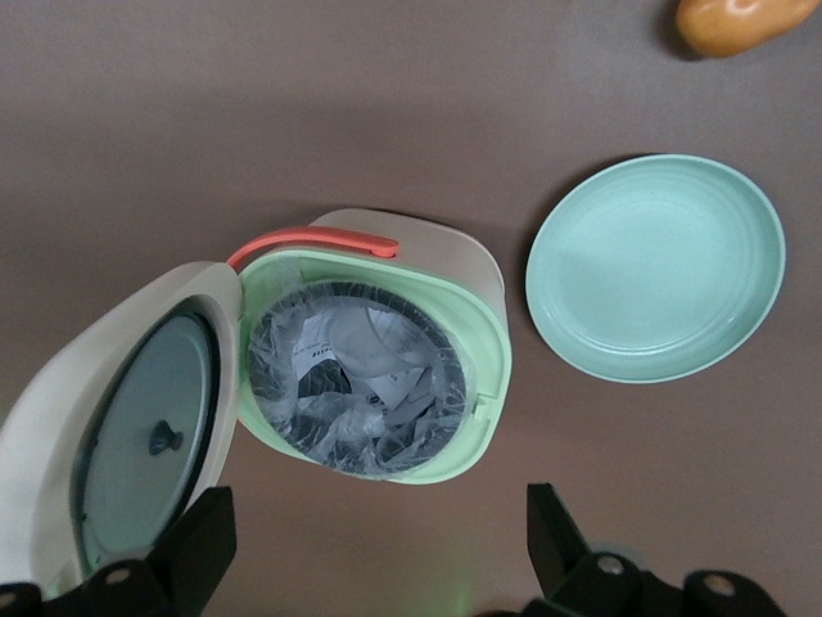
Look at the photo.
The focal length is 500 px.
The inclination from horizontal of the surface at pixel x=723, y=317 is 25 deg.
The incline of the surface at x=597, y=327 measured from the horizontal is 7 deg.
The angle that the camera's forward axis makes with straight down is 26 deg.
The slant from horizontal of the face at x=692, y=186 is 14 deg.
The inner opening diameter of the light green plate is 0.188 metres.
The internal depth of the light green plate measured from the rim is 0.019 metres.
